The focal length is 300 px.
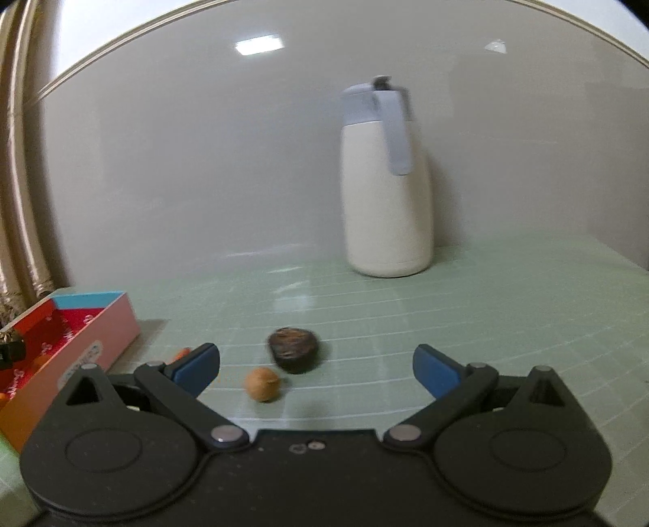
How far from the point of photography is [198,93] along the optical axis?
45.4cm

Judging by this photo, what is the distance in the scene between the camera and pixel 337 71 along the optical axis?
1.409 feet

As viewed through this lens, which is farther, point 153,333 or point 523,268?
point 523,268

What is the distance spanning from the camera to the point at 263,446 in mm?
54

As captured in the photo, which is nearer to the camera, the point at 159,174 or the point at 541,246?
the point at 541,246

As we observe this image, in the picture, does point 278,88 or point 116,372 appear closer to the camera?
point 116,372

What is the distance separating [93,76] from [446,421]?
0.826 m

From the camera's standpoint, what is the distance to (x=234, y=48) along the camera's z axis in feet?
1.380

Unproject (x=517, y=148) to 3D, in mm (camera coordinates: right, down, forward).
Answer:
(381, -241, 442)

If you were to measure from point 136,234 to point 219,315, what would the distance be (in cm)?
35.4

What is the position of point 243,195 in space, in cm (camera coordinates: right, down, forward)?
(-13.1, -14.4, 51.8)

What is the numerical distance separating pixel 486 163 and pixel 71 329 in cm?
74.8

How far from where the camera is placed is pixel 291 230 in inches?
20.99

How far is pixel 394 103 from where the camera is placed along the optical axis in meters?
0.299

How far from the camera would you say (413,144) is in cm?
35.2

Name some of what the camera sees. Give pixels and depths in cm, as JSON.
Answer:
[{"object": "red box", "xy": [81, 337], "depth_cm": 22.7}, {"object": "tan fruit", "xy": [263, 383], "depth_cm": 21.1}, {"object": "dark fruit", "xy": [295, 354], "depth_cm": 24.2}, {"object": "pale blue lid", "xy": [359, 109], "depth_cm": 34.8}]

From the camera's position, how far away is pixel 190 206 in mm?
531

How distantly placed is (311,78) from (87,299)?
1.614 feet
